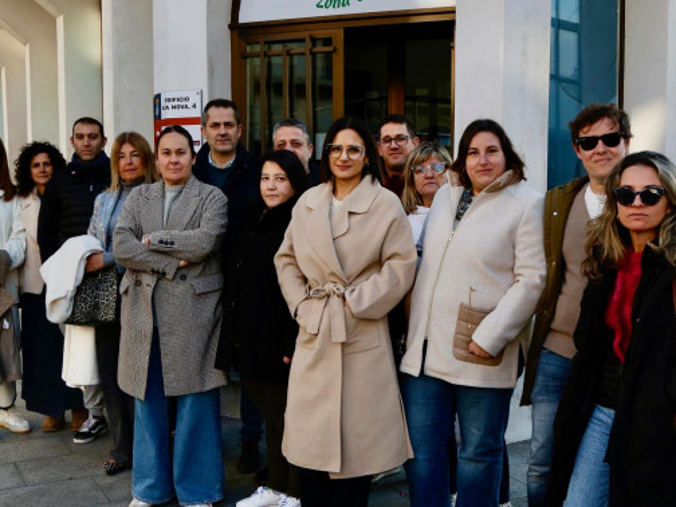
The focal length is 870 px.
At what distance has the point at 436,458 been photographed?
13.0ft

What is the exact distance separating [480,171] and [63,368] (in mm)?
2767

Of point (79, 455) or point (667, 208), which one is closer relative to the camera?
point (667, 208)

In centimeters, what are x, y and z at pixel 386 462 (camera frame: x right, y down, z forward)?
(22, 92, 378)

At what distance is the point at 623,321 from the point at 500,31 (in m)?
2.99

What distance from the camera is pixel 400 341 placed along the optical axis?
13.3 ft

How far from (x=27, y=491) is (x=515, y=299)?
3021 millimetres

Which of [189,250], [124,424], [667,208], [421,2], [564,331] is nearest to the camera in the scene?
[667,208]

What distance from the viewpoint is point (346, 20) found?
645cm

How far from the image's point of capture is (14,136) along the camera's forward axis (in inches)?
453

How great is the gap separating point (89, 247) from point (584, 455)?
2.98 meters

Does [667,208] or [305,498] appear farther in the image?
[305,498]

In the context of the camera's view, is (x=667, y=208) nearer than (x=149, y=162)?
Yes

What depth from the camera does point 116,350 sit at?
16.5 ft

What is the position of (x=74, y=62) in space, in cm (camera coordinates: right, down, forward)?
(-261, -189, 889)

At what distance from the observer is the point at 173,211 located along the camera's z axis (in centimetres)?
453

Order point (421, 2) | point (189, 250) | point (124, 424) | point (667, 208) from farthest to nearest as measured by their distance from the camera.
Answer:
point (421, 2), point (124, 424), point (189, 250), point (667, 208)

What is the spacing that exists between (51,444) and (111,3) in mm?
3816

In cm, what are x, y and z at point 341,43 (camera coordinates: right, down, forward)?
(3, -154, 649)

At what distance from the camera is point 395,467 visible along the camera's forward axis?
384 centimetres

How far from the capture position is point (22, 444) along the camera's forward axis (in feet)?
19.2

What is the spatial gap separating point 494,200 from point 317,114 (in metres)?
3.17

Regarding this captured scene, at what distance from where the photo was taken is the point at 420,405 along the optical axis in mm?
3918
